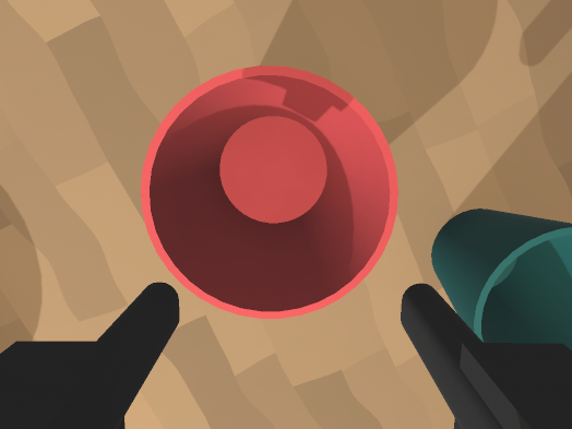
Q1. What's the depth of the cup at (269, 192) in this frame? (in m) Answer in JSON.
A1. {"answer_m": 0.239}

Q2. What's the depth of pixel (532, 73) in this frame? (in m) Answer in JSON.
A2. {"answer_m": 0.230}

Q3. What's the depth of pixel (333, 417) in this frame? (in m) Answer in JSON.
A3. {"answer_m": 0.276}

Q4. What's the depth of pixel (356, 88) in this frame? (in m) Answer in JSON.
A4. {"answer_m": 0.231}

Q5. What's the depth of pixel (88, 306) in this frame? (in m) Answer in JSON.
A5. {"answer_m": 0.256}

